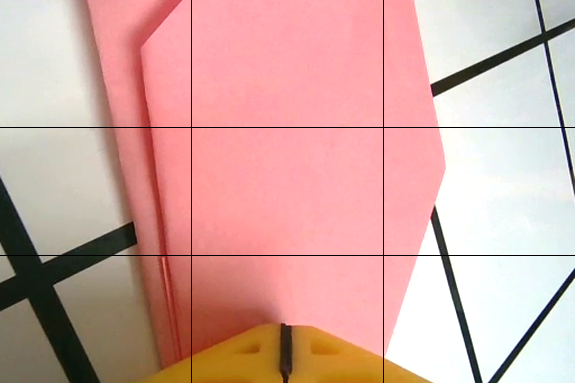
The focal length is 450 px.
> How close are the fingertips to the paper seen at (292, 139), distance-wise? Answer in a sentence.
The Euclidean distance from the gripper fingertips to the paper seen at (292, 139) is 4.5 centimeters.
